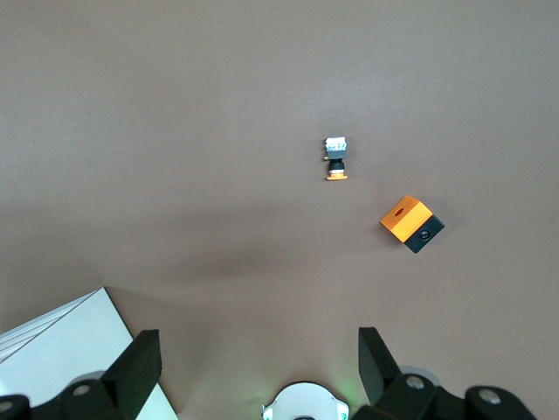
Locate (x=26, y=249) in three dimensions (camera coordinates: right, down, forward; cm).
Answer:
(-53.7, 8.1, 70.5)

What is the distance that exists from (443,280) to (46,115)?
848mm

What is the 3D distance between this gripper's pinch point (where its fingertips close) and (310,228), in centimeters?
51.3

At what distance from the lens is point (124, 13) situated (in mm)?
604

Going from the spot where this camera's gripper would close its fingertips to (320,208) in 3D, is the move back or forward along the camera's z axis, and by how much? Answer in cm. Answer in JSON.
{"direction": "forward", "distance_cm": 49.8}

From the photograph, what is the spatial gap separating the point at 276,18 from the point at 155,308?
2.036 feet

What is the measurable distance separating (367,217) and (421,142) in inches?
6.77

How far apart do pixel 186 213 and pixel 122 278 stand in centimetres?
20.4

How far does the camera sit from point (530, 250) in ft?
2.168

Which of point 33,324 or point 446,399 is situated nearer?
point 446,399

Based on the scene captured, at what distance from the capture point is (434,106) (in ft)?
2.013

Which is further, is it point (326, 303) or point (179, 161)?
point (326, 303)

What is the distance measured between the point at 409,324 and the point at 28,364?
0.676 metres

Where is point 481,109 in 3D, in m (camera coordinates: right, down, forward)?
(0.365, -0.185, 0.611)

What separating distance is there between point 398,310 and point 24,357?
0.656m

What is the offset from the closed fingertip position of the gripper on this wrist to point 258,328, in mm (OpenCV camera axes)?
(-39, 191, 558)

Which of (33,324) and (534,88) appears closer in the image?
(534,88)

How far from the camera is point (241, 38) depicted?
0.604 metres

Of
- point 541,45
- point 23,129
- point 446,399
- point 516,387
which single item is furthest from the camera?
point 516,387

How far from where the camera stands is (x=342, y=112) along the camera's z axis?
623 millimetres

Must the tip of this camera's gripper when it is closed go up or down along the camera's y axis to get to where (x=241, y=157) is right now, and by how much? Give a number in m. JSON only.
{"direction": "up", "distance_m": 0.162}

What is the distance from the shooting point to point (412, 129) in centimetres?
62.4

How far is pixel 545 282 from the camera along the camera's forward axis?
67.3cm

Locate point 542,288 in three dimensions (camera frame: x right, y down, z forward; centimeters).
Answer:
(52.8, 15.5, 67.6)

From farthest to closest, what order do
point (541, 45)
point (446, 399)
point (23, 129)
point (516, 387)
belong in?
1. point (516, 387)
2. point (23, 129)
3. point (541, 45)
4. point (446, 399)

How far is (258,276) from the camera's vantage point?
697mm

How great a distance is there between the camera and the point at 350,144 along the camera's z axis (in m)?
0.635
